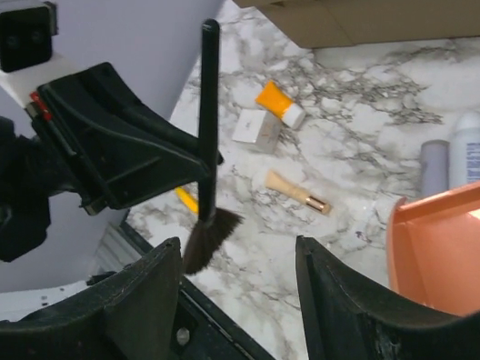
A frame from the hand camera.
(1) How close are the fingertips to the pale tube located at column 275, row 182, distance-wise?
Solution: 418 mm
